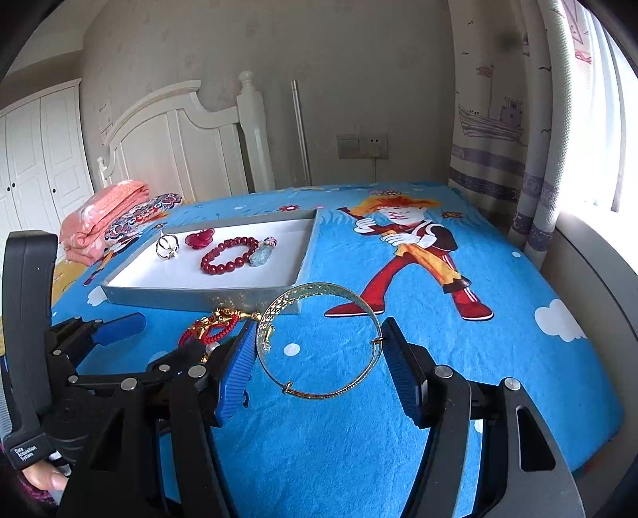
(1) What's the z-distance of the point at <288, 347> from the camera? I need it in centimeters. Answer in JSON.
Solution: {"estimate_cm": 18.2}
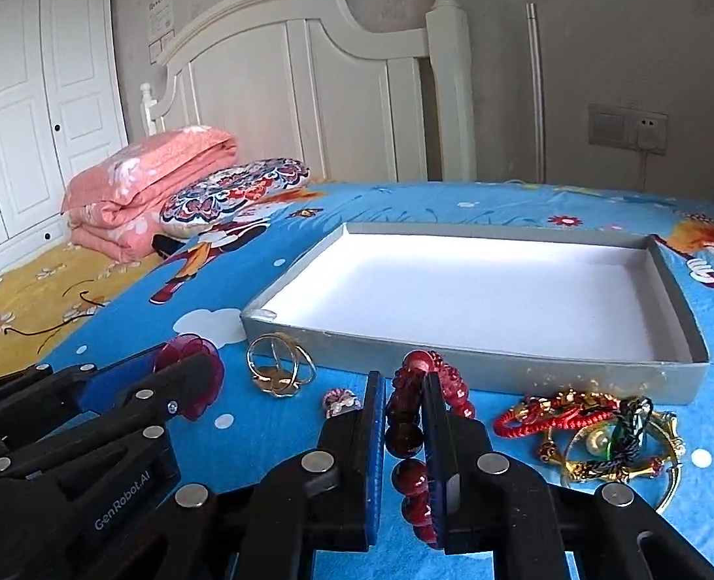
(2) What's the z-distance of the point at <507, 296> from the camera? I need it in centimeters. Answer in JSON.
Solution: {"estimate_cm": 28.7}
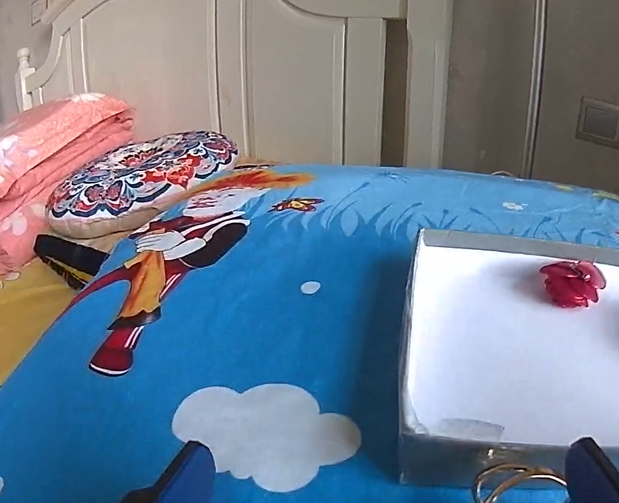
(3) What's the z-distance of the point at <237, 176> from the camera? I need it in centimeters. Answer in JSON.
Solution: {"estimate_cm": 49.4}
